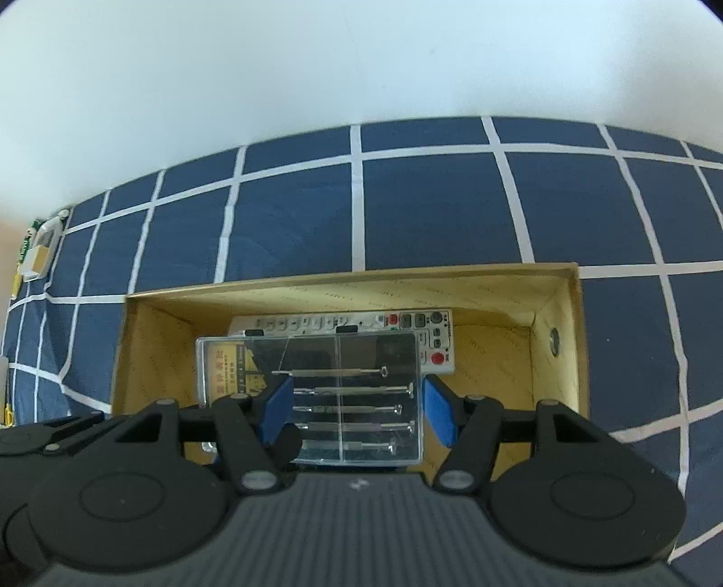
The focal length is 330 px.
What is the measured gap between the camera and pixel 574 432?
2.79 inches

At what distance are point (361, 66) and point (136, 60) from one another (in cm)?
26.4

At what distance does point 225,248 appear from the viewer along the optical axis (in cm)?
35.5

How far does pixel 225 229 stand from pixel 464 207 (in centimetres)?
26.3

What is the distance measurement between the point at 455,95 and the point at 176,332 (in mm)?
380

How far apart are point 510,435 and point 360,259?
0.794 ft

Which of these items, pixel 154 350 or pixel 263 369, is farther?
pixel 154 350

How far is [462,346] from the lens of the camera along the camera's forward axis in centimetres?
25.9

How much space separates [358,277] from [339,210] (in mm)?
171

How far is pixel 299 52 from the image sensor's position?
27.1cm

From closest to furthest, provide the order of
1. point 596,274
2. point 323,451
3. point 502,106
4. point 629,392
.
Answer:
point 323,451 < point 629,392 < point 596,274 < point 502,106

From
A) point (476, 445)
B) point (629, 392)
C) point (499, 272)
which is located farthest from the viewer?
point (629, 392)

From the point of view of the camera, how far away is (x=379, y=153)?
1.128 ft

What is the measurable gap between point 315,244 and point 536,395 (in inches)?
9.58

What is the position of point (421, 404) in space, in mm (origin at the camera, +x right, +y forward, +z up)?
(28, 140, -45)

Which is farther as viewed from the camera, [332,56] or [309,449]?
[332,56]

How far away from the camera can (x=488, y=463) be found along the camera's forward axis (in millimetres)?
61

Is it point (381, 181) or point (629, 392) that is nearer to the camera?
point (629, 392)

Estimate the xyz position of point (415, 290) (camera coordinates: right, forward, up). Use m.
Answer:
(0.036, 0.201, 0.007)

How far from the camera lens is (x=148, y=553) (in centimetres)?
3.2

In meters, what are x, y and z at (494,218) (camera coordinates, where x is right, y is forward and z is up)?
(0.130, 0.290, 0.078)

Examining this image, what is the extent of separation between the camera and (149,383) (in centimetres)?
23.8

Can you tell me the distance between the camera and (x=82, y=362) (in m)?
0.366
